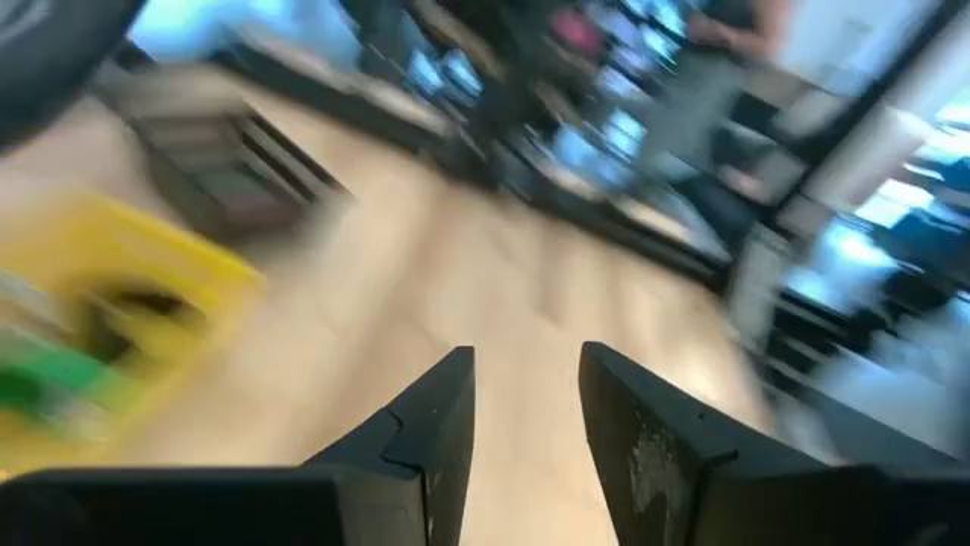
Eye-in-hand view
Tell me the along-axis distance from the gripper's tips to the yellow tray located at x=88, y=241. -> 172 millimeters
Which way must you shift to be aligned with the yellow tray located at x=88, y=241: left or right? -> Left
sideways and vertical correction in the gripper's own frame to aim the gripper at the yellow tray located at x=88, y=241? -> 241 millimeters left / 21 millimeters down
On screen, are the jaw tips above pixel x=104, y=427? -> Yes
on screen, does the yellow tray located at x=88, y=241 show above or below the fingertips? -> Above
